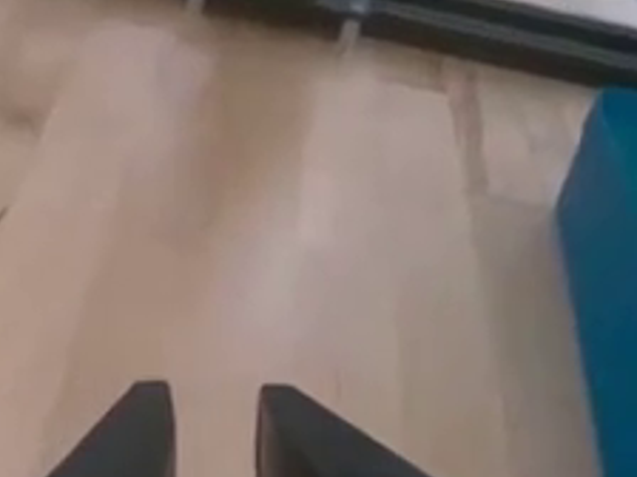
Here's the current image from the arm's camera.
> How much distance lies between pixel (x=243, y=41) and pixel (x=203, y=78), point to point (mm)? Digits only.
64
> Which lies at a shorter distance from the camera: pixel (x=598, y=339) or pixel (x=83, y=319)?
pixel (x=83, y=319)
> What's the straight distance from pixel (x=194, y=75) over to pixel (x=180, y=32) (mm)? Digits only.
55
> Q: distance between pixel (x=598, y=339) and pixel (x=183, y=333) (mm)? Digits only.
186
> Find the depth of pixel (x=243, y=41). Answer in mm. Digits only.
622
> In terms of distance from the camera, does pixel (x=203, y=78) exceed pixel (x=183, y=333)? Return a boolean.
true
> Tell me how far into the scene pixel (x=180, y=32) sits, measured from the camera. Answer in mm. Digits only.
610
